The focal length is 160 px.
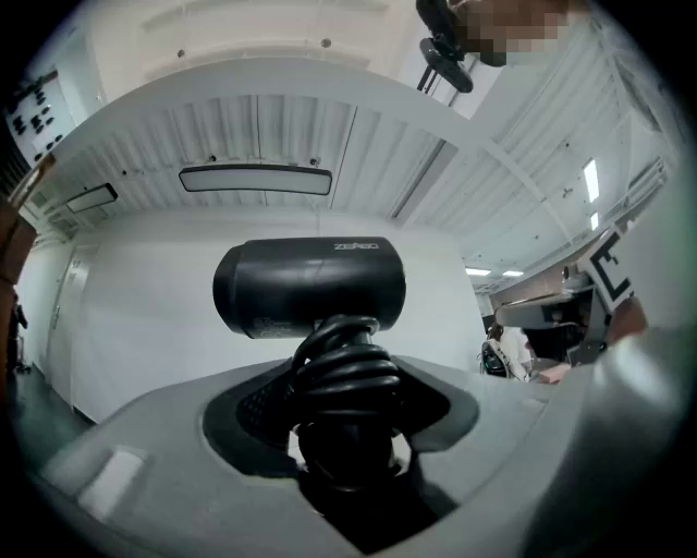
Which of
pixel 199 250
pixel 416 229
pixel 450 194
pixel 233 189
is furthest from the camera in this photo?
pixel 416 229

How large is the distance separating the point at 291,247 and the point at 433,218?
8.343 feet

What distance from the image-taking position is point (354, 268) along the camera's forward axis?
0.106 meters

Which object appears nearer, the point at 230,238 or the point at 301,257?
the point at 301,257

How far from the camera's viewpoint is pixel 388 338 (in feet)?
4.456

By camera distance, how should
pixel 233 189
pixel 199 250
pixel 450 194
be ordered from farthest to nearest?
pixel 450 194, pixel 199 250, pixel 233 189

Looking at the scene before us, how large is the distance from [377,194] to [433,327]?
156.2 centimetres

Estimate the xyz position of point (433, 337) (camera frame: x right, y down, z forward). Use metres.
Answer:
(0.851, 0.599, 1.477)

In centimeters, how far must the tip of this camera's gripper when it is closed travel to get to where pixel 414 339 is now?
153.1

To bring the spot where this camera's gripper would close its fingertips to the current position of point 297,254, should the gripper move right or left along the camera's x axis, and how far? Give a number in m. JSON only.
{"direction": "left", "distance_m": 0.041}

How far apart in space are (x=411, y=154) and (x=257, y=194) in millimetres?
1602

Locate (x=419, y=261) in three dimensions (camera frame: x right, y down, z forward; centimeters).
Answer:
(85.5, -19.6, 187.6)

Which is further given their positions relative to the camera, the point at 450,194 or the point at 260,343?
the point at 450,194

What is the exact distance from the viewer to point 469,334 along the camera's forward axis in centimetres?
161.9

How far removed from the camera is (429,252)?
1.999m

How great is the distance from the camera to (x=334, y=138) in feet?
3.712

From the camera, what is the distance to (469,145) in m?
0.988

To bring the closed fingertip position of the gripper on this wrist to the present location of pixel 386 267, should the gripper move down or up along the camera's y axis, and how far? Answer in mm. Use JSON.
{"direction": "up", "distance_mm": 60}

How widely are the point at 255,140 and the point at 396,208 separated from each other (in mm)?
1690

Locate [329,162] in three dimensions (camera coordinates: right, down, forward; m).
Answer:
(-0.176, -1.054, 1.330)

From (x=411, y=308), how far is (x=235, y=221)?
200.9 cm

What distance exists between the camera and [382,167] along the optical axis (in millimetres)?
1421

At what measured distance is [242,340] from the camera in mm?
1065

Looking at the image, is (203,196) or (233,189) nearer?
(233,189)

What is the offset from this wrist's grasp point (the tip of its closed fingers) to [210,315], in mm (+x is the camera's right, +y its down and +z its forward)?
(-1103, 251, 955)

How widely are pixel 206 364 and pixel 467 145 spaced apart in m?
2.732

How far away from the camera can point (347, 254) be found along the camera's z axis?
0.357 ft
